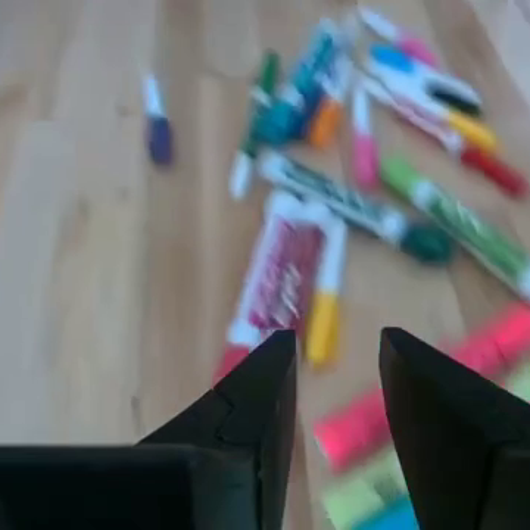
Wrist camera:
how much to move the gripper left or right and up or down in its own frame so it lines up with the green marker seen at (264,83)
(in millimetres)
In the gripper's frame, pointing the fingers straight at the green marker seen at (264,83) calls for a shift of 36 mm to the left and 64 mm up.

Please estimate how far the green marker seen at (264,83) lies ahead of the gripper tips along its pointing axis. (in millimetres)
The forward offset of the green marker seen at (264,83) from the gripper's fingertips along the gripper's axis is 263 mm.

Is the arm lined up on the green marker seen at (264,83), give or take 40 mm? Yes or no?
no

